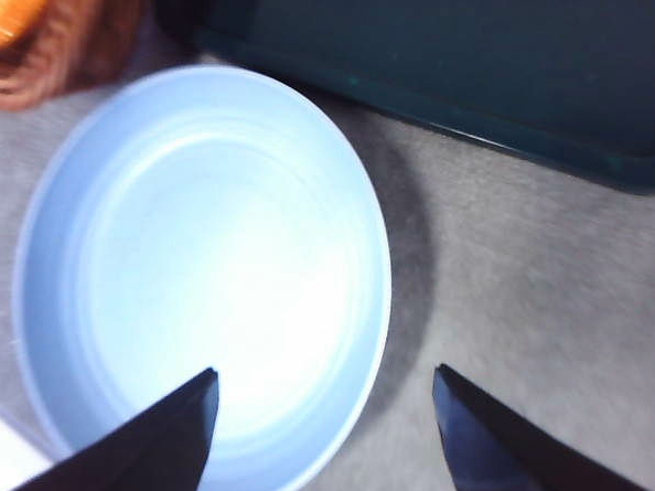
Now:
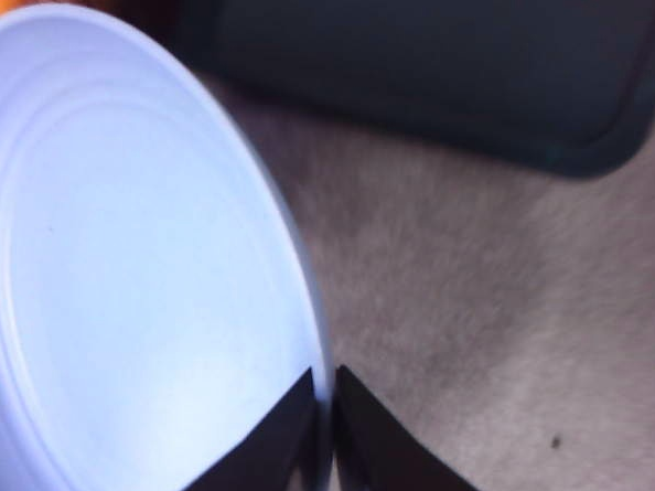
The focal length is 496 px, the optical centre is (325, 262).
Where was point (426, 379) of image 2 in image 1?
hidden
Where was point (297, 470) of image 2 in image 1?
on the gripper
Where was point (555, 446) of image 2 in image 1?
hidden
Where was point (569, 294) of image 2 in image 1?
[628, 320]
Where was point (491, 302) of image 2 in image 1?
[536, 323]
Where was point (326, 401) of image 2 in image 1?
on the gripper
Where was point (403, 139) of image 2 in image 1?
[448, 133]
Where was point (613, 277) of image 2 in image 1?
out of view
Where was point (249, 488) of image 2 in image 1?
on the gripper
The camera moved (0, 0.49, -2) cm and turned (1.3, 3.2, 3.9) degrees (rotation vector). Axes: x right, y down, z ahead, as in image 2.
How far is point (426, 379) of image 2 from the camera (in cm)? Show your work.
Same point in image 1: hidden, so can't triangulate
Depth by eye ≈ 22.1 cm
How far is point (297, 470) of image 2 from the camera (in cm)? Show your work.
Same point in image 1: it moves with the camera, so can't triangulate
Depth by eye ≈ 8.3 cm
